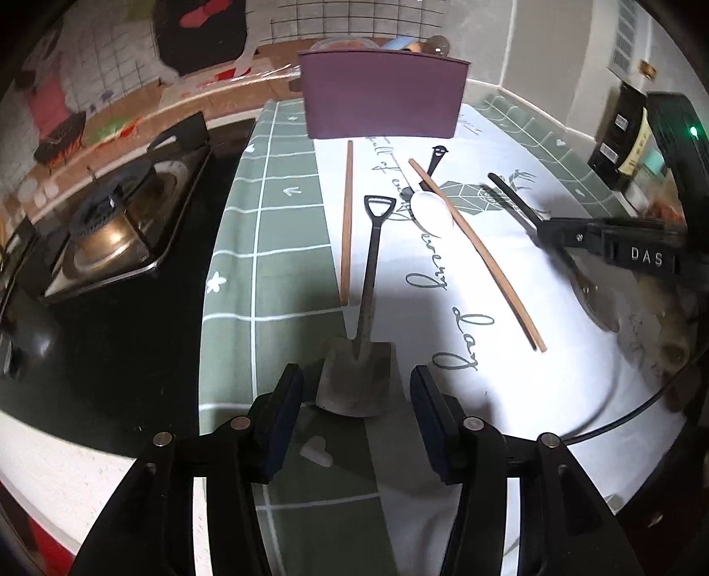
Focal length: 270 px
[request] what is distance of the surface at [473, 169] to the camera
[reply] 24.3 centimetres
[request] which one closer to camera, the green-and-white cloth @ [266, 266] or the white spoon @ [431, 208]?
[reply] The green-and-white cloth
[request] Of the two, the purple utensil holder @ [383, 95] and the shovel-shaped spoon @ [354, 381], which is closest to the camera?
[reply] The shovel-shaped spoon
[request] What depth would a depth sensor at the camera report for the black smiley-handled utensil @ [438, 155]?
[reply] 25.3 centimetres
